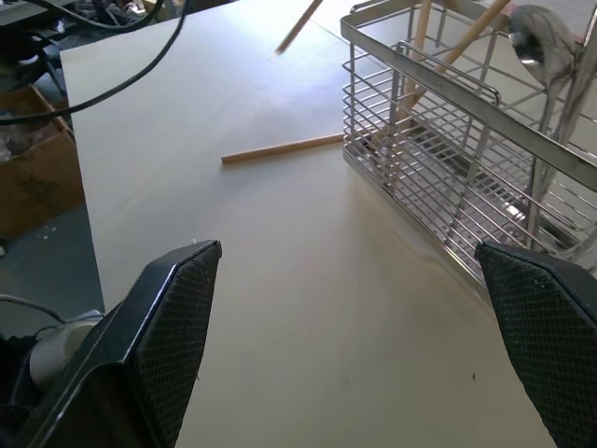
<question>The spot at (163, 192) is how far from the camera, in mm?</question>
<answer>Roughly 369mm.</answer>
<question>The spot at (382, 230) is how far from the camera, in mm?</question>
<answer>Roughly 310mm.</answer>
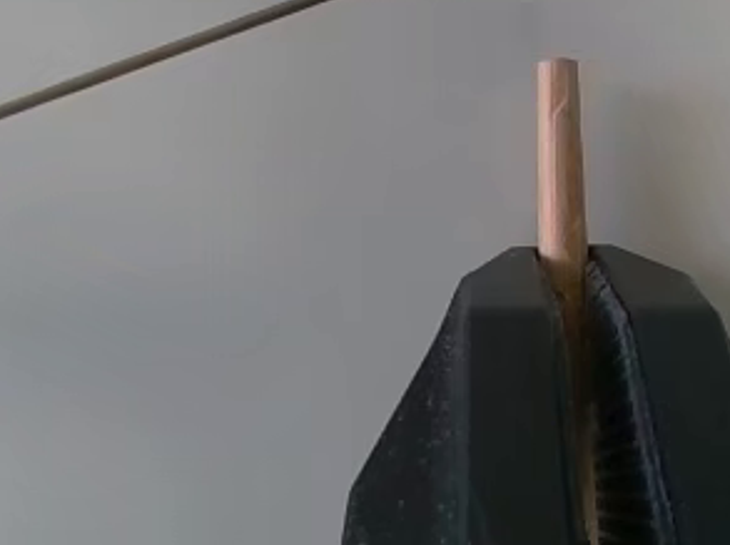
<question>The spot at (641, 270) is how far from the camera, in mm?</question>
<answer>Roughly 85mm.</answer>
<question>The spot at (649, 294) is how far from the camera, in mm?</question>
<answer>Roughly 80mm.</answer>
